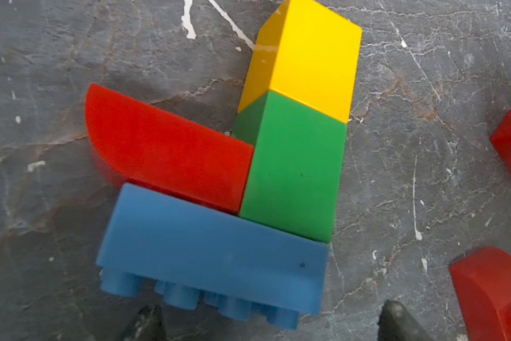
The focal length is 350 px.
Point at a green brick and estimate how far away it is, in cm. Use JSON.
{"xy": [291, 165], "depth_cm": 11.2}
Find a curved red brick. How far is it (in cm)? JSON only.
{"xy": [165, 148], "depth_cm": 9.6}
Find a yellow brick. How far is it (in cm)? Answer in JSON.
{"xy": [305, 56], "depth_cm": 12.3}
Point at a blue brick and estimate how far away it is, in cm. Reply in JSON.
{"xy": [211, 249], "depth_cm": 9.5}
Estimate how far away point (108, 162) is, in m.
0.09
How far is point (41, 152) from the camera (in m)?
0.11
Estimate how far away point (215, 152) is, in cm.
10.2
